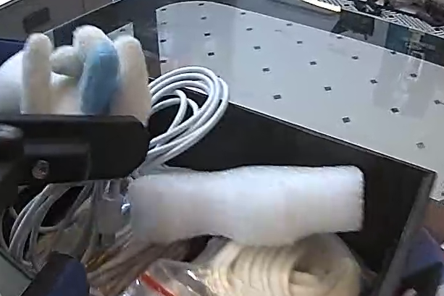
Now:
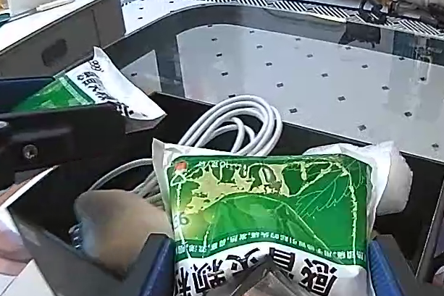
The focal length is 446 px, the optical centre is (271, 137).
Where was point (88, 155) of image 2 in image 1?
moved
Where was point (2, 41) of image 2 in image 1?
out of view
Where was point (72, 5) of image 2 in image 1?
out of view
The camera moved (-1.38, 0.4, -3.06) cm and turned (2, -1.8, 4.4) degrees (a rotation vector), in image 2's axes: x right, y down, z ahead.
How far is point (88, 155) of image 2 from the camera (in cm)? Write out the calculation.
In image 1: it moved, so can't triangulate
Depth by eye ≈ 14.3 cm
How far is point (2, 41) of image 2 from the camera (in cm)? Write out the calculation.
In image 1: out of view, so can't triangulate
Depth by eye ≈ 85.2 cm
